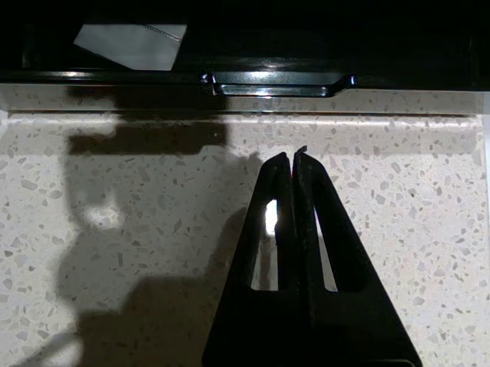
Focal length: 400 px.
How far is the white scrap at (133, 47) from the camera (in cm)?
15.8
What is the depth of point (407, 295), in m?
0.19
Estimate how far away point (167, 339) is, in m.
0.17
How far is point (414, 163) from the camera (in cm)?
19.0
